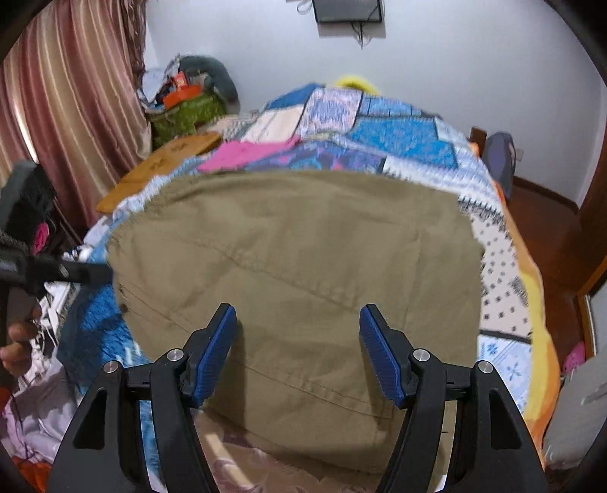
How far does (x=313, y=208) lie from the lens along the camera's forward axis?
0.20 m

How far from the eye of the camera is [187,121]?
130.1cm

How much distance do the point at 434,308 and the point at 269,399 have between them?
13.1 cm

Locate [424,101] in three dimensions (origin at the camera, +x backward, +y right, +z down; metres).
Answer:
(-1.086, 0.809, -0.947)

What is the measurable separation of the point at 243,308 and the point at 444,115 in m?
1.64

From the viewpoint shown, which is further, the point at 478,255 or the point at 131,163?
the point at 131,163

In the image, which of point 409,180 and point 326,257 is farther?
point 409,180

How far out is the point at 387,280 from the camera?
0.524 ft

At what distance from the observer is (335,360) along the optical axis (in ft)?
0.39

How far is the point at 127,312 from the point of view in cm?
14.6

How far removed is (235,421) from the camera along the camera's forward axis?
9.7 centimetres

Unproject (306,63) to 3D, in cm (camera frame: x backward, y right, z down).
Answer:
(-116.6, 6.5, -123.1)

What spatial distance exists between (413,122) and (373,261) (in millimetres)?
538

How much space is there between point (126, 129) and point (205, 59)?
30.48 inches

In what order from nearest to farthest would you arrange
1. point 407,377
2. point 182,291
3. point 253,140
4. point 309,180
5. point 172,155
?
point 407,377 < point 182,291 < point 309,180 < point 253,140 < point 172,155

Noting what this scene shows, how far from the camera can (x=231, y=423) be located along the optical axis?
0.318ft

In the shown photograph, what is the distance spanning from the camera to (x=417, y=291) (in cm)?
15.7

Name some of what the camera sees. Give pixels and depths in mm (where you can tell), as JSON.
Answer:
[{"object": "pants", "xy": [304, 266], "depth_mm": 163}, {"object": "striped curtain", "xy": [68, 114]}, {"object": "wooden board", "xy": [163, 163], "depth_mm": 720}, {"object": "bed", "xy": [291, 157], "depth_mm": 355}]
